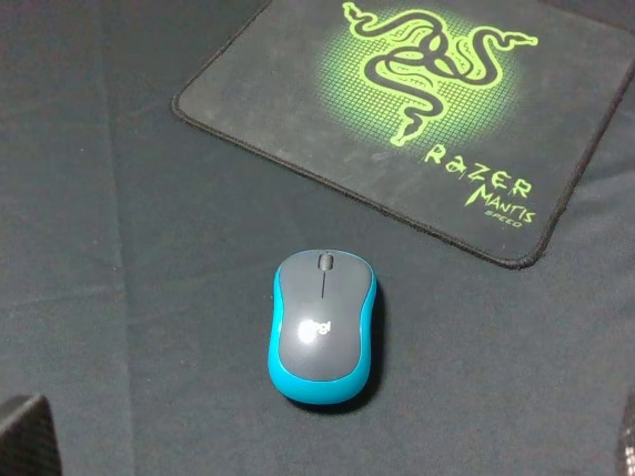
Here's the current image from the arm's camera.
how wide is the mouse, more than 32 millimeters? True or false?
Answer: true
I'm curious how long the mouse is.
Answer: approximately 86 millimeters
